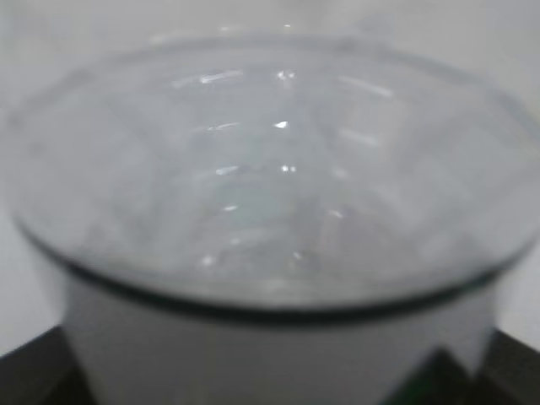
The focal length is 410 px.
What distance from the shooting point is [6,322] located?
17.6 centimetres

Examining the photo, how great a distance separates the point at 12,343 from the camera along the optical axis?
0.17 m

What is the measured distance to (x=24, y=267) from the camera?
0.665 feet
